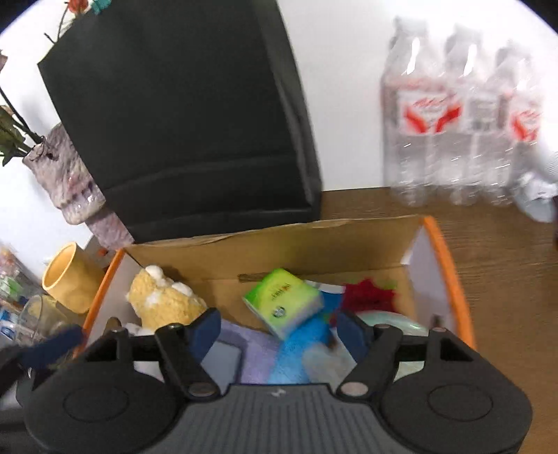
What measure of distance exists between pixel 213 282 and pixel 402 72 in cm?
30.1

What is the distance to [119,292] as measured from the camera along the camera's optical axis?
0.26 m

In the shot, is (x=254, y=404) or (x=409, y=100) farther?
(x=409, y=100)

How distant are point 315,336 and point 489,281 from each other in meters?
0.19

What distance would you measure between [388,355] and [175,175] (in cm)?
23.9

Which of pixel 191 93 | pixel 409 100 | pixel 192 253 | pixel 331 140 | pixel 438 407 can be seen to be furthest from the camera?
pixel 331 140

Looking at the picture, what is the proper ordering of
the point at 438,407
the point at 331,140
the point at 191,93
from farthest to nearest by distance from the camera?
1. the point at 331,140
2. the point at 191,93
3. the point at 438,407

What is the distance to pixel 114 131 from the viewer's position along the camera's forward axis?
19.6 cm

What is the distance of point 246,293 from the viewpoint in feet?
0.89

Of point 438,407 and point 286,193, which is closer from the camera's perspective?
point 438,407

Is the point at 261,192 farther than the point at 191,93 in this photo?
Yes

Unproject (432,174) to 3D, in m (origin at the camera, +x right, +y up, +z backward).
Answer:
(0.197, 0.098, -0.286)

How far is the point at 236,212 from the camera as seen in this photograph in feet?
0.85

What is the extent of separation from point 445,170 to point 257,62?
26.6cm

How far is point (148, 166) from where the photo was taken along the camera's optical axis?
0.23m

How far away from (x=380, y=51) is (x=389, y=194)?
0.623 feet

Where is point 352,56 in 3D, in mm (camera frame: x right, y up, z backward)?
(75, 202, -208)

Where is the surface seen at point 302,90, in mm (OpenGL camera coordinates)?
(23, 175, -247)

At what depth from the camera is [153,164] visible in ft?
0.74

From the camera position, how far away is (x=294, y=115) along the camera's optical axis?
18.0 centimetres

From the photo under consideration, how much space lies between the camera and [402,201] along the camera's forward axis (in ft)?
1.01

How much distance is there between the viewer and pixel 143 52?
13.5 centimetres

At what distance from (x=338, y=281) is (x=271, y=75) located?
0.635 feet
